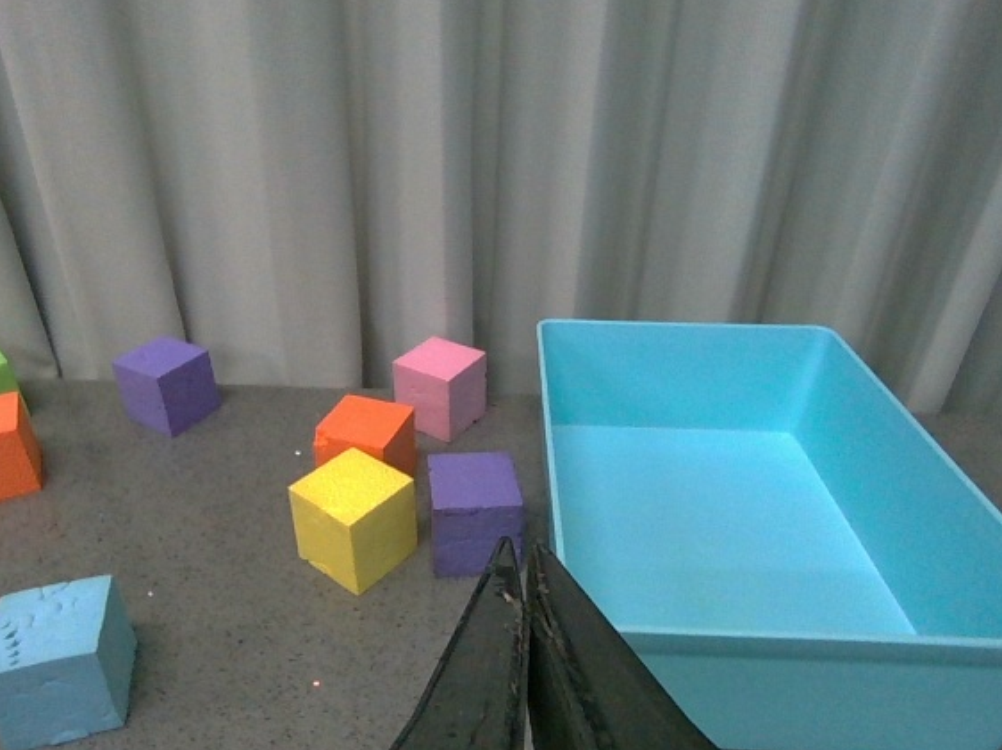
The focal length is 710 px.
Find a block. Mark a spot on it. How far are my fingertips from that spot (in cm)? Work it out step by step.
Where the fingertips would meet: pixel (499, 556), depth ≈ 10.0 cm
Block: pixel (52, 672), depth ≈ 35.2 cm
Ahead = object depth − fingertip depth = 35.2 − 10.0 = 25.2 cm
Right of the fingertips ≈ -20.3 cm
Down from the fingertips ≈ 11.6 cm
Total distance = √(ahead² + right² + down²) = √(25.2² + (-20.3)² + 11.6²) = 34.4 cm
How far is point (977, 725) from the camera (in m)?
0.338
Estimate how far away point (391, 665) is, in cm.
41.7
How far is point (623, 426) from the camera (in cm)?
63.5
